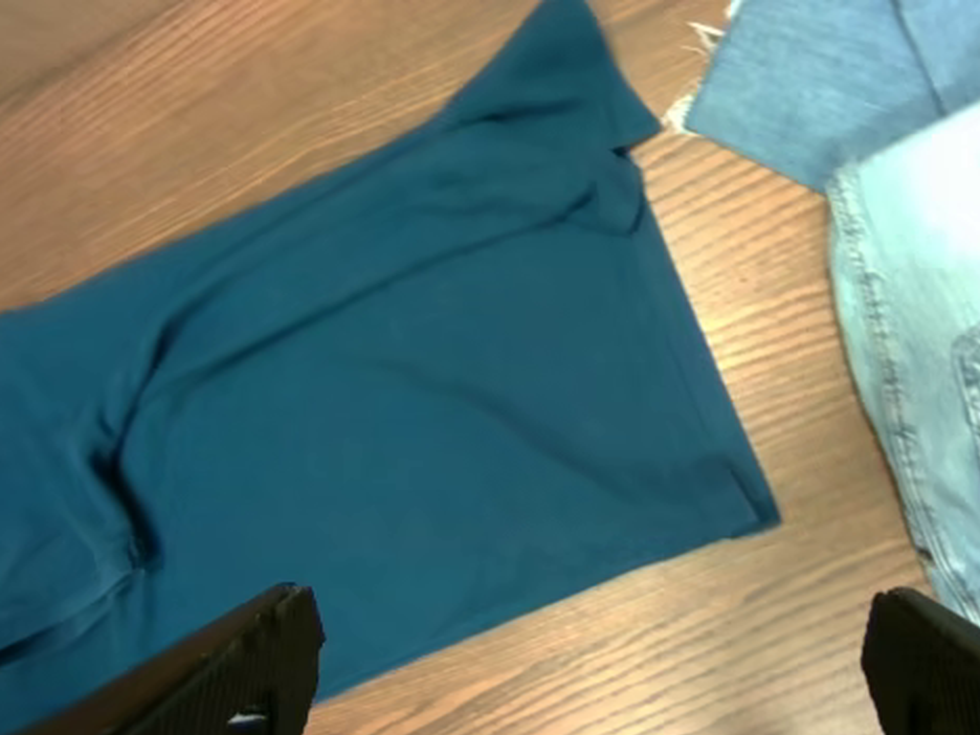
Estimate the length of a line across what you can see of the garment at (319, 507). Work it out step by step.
Real span ≈ 33.6 cm
Endpoints: (212, 229), (382, 671)
Span in pixels = √((382 - 212)² + (671 - 229)²) = 474 px
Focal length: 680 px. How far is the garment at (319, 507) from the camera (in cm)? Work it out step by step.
Distance = focal length × real span / span in pixels = 680 × 33.6 / 474 = 48.2 cm
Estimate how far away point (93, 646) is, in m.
0.501
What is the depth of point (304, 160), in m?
0.483
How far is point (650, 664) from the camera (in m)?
0.430
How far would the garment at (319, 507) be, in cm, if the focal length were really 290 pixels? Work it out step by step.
Distance = focal length × real span / span in pixels = 290 × 33.6 / 474 = 20.6 cm
